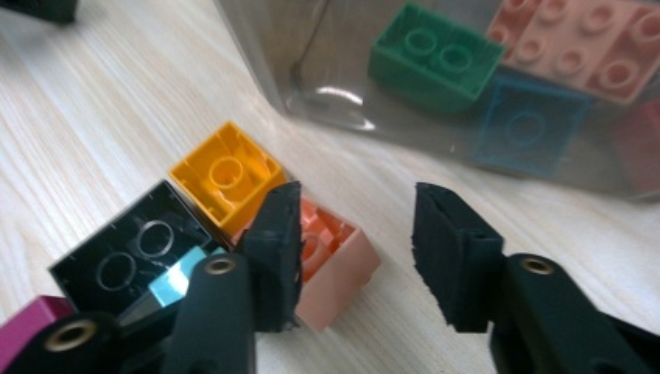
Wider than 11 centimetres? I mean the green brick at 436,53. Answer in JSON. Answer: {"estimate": false}
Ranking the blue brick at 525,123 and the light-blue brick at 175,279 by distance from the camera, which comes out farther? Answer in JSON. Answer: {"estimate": "blue brick"}
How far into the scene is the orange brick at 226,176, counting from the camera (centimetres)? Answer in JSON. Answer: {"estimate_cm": 13.2}
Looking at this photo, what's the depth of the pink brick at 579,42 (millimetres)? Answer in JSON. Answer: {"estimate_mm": 130}
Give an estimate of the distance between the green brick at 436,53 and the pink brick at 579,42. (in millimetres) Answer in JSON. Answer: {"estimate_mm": 53}
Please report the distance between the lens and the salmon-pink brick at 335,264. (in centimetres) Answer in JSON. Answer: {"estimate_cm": 10.3}
